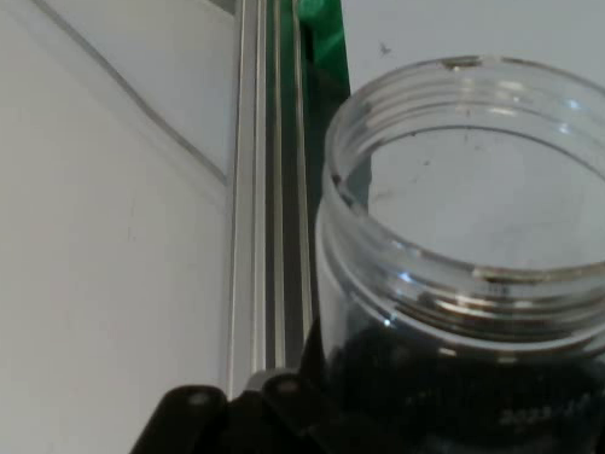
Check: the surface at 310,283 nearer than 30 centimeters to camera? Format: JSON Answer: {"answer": false}
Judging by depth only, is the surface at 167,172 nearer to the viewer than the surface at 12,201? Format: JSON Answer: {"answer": false}
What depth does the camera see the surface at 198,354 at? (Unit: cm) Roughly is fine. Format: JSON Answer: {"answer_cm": 60}
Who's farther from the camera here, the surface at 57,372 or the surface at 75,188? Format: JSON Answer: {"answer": "surface at 75,188"}
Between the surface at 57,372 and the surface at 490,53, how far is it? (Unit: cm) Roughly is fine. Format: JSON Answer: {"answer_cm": 36}
